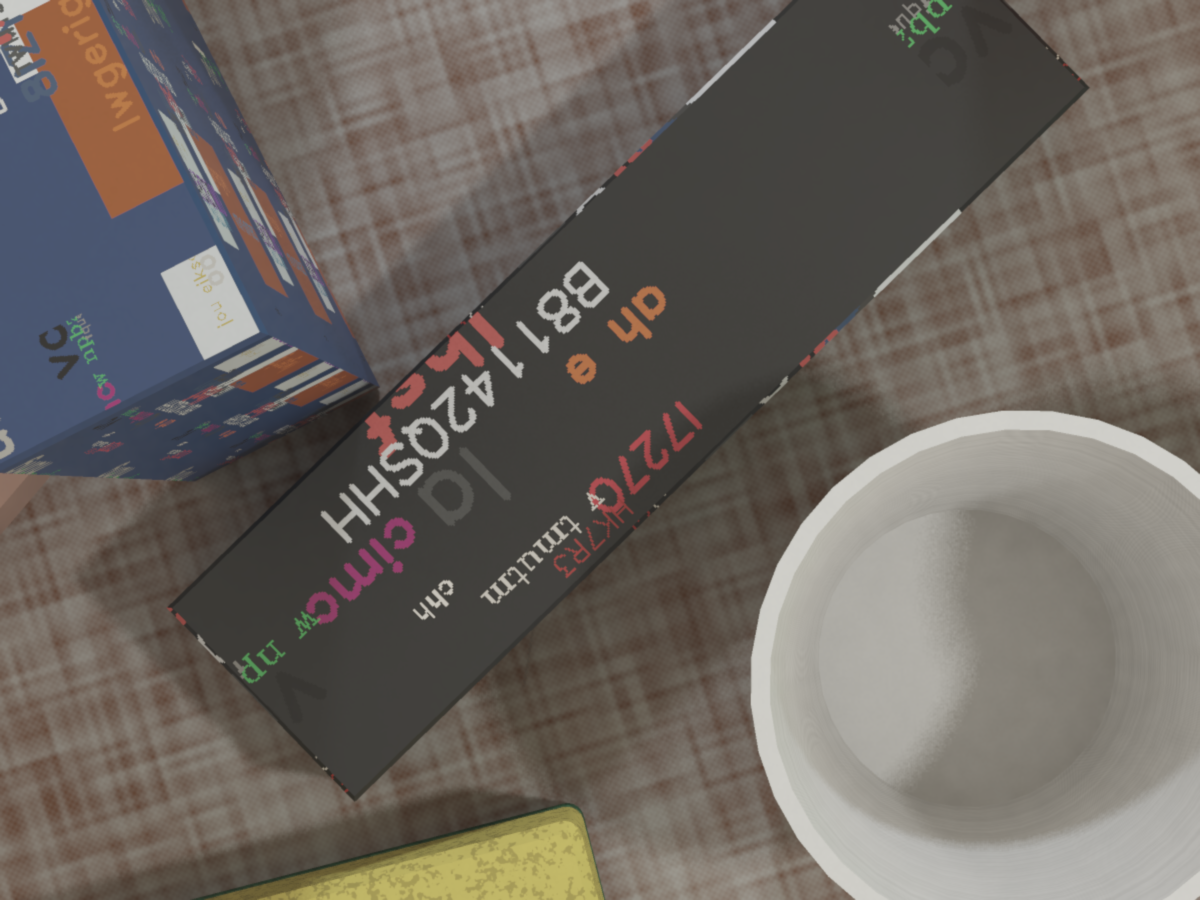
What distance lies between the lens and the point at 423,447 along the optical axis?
1.731 ft

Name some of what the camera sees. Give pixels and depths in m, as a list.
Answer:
- cup (992,667): 0.557 m

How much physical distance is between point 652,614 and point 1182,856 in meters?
0.118

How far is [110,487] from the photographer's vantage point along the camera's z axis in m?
0.563

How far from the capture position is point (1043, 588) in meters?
0.557

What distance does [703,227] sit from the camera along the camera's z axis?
1.732 ft

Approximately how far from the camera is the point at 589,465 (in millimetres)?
527

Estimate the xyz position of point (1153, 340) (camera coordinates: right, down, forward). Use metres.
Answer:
(0.104, -0.020, 0.562)

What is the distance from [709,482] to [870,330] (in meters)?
0.041

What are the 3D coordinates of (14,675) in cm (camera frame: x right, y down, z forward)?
(-11.0, 4.2, 56.2)

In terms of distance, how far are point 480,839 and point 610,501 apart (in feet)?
0.212

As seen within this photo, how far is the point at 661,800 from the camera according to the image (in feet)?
1.841

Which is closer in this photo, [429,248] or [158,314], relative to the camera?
[158,314]

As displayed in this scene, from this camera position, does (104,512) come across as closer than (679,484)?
No

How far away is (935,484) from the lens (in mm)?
522

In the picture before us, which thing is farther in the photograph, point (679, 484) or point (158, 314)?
point (679, 484)

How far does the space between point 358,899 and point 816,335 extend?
0.127 metres

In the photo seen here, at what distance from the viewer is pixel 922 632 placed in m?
0.557
